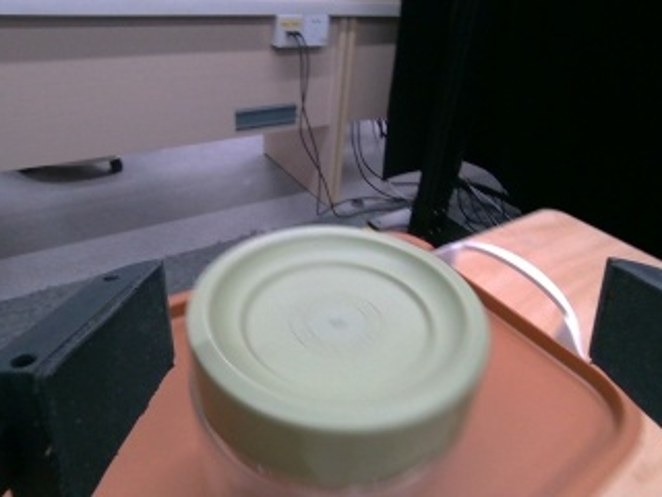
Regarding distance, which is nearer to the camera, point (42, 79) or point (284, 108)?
point (42, 79)

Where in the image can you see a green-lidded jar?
(338, 342)

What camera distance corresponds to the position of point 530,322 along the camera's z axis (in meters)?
0.42

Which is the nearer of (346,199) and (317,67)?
(317,67)

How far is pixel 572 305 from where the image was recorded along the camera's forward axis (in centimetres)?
46.3

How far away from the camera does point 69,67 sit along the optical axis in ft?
3.65

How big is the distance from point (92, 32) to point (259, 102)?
48.8 cm

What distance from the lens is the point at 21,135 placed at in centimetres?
114.9

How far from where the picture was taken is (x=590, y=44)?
0.99 m

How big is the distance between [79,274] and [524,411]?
135.6cm

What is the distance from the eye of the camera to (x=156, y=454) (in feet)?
0.94

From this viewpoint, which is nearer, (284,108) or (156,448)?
(156,448)

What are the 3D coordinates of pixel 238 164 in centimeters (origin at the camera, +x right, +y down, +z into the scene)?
(-43.2, -39.3, 211.3)

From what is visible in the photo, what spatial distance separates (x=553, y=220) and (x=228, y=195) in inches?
56.46

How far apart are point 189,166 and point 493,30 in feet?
4.58

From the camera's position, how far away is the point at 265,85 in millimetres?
1400

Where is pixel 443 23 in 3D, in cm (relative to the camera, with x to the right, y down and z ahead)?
(30.9, -61.4, 122.4)

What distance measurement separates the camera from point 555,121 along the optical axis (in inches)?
43.96
